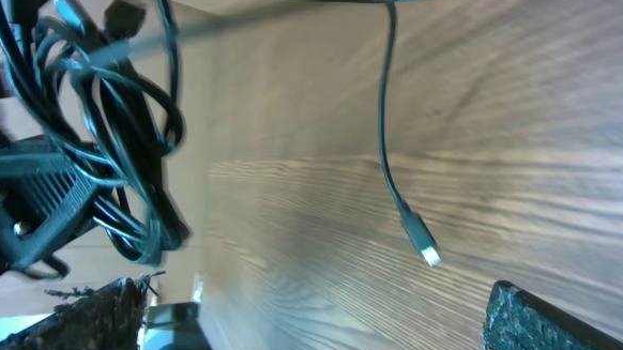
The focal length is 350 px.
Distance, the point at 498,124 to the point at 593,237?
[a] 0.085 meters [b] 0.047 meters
a
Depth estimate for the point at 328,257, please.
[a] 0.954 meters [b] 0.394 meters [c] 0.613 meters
b
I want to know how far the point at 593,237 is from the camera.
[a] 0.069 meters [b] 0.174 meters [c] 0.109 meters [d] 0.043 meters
b
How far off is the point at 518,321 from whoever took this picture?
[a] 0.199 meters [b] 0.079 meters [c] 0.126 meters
b
